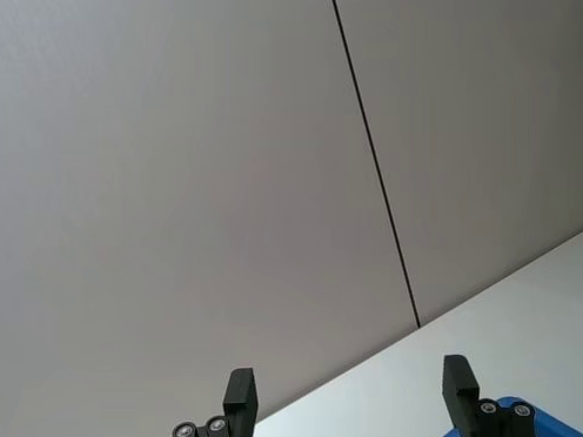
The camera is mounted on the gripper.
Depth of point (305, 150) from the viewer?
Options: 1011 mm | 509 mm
509 mm
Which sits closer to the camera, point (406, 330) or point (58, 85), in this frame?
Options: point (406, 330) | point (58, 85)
point (58, 85)
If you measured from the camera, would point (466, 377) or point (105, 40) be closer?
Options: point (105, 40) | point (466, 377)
point (466, 377)
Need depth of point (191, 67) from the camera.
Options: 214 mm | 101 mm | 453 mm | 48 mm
453 mm
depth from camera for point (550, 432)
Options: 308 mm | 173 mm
308 mm
